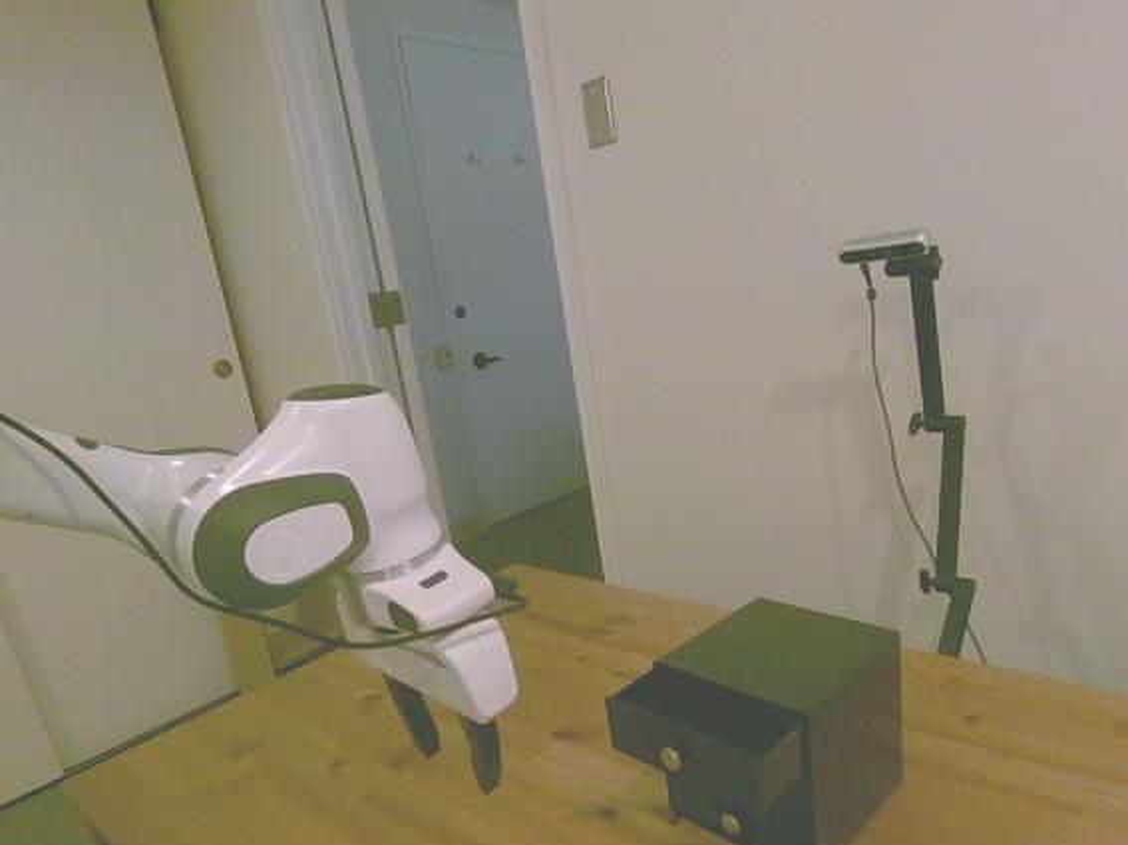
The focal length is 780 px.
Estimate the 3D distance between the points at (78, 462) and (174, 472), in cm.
5.4
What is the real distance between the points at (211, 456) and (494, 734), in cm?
29.8
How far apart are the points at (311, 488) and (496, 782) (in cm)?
29.8
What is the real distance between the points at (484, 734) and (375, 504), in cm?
20.7
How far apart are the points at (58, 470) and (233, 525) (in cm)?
13.4
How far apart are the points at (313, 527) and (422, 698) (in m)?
0.249
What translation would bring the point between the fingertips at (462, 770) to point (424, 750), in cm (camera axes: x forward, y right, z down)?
1.7, -3.7, -1.1
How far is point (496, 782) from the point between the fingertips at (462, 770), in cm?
4.9
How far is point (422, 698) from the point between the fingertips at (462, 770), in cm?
7.1
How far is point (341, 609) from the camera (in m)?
0.671
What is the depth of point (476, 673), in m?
0.556
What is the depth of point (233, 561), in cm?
47.4
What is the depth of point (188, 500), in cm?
49.2
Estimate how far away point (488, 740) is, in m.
0.623
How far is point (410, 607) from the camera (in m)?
0.547
